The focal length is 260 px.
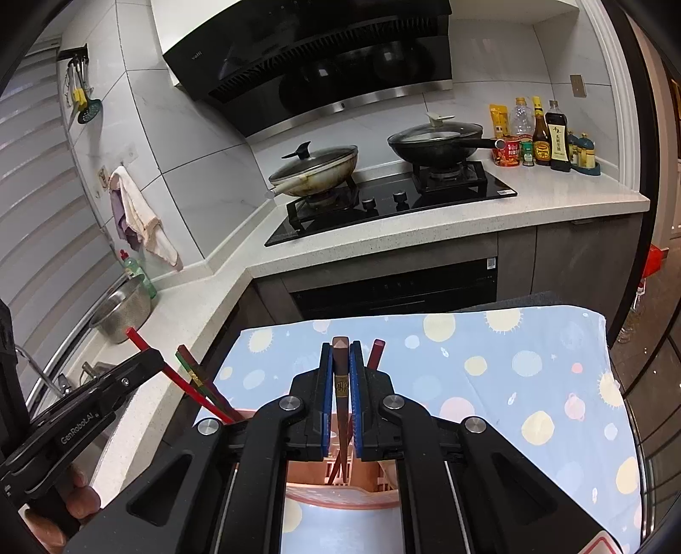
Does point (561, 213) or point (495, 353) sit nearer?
point (495, 353)

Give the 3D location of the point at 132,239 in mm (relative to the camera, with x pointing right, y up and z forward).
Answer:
(-705, 158, 669)

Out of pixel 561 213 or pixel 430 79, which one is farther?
pixel 430 79

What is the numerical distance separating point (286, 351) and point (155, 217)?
1.966 feet

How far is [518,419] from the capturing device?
24.3 centimetres

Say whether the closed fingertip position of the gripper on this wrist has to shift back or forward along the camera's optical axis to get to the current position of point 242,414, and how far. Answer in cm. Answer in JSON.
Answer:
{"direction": "forward", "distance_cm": 9.1}

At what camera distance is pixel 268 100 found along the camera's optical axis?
2.635 feet

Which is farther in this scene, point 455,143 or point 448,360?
point 455,143

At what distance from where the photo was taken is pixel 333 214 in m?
0.814

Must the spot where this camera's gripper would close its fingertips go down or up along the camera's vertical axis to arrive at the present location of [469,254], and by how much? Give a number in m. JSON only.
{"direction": "up", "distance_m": 0.118}

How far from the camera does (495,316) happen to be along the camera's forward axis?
37.1cm

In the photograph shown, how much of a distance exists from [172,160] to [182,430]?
0.729m

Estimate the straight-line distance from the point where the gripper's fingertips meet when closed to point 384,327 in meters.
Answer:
0.308

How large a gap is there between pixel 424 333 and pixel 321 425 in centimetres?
35.6

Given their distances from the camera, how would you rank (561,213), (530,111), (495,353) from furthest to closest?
(530,111), (561,213), (495,353)

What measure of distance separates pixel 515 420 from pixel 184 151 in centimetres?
102.8

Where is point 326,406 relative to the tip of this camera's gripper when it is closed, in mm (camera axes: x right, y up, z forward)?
(-6, -3, -48)

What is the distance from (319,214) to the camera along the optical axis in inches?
32.97

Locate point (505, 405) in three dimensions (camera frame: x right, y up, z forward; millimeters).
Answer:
(209, -152, 266)

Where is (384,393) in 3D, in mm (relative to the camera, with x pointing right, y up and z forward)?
(15, -37, 86)

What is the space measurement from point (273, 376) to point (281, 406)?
383mm

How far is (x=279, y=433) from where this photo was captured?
6.5 cm

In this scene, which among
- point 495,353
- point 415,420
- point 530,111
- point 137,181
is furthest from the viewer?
point 530,111

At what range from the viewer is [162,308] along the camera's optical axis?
2.282ft

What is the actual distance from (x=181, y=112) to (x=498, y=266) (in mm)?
1101

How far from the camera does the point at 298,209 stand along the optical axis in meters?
0.898

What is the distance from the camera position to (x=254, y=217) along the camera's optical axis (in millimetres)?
1009
